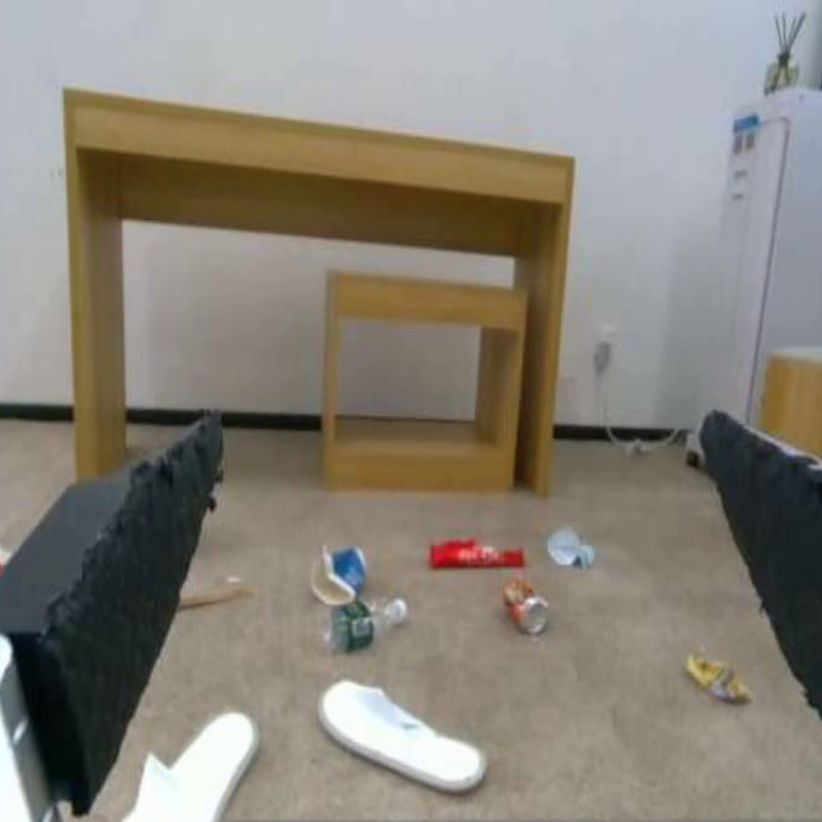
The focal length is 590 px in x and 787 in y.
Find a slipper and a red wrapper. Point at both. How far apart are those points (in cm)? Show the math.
Slipper: pixel (365, 722), depth ≈ 86.1 cm
Red wrapper: pixel (463, 552), depth ≈ 136.6 cm
Gap in the image plane ≈ 21.2 cm
Depth gap = 136.6 - 86.1 = 50.5 cm
Distance = √(gap in the image plane² + depth gap²) = √(21.2² + 50.5²) = 54.8 cm
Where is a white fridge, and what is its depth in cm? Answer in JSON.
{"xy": [804, 272], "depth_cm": 198.0}
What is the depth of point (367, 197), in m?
1.846
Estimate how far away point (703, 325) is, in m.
2.591
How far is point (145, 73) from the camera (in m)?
2.036
